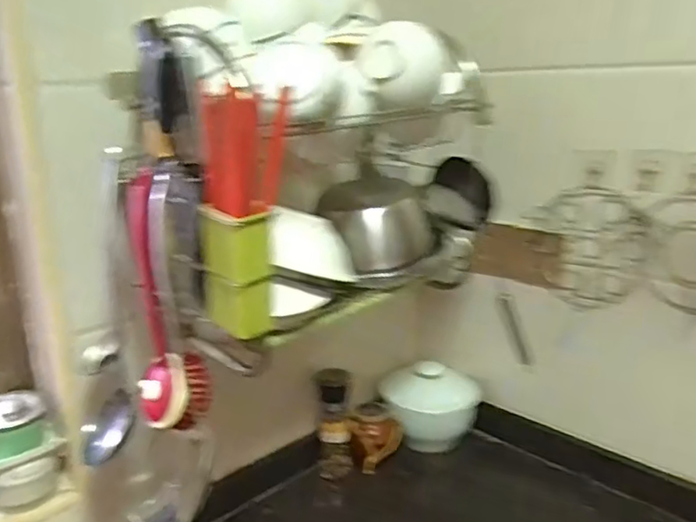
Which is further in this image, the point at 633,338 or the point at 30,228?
the point at 633,338

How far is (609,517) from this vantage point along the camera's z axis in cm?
97.8

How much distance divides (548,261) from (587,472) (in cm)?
35.5

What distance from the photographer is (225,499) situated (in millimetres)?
965

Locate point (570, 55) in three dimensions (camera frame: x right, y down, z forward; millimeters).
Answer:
(375, -348, 1085)

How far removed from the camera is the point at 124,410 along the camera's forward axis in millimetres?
695

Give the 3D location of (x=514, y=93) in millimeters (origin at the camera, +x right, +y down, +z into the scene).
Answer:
(267, -270, 1021)

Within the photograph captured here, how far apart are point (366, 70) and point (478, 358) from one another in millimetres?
592

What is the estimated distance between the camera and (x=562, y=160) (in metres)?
1.032

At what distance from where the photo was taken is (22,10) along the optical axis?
0.643 metres

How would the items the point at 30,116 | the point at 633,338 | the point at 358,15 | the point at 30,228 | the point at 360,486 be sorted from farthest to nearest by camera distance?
the point at 360,486
the point at 633,338
the point at 358,15
the point at 30,228
the point at 30,116

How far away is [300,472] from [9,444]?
1.533ft

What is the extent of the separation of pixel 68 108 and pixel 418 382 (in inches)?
28.78

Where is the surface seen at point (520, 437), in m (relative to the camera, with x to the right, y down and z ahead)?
(0.300, 0.309, 1.112)

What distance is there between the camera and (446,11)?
1061 millimetres

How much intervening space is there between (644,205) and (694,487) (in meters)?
0.427

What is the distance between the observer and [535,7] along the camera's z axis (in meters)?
1.054

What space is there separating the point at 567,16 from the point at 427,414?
0.702 m

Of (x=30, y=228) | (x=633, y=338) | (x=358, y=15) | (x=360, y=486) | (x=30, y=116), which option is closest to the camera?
(x=30, y=116)

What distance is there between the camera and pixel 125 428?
2.207 ft

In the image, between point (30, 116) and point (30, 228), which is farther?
point (30, 228)

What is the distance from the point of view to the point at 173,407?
63.6 centimetres

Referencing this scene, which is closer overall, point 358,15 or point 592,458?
point 358,15
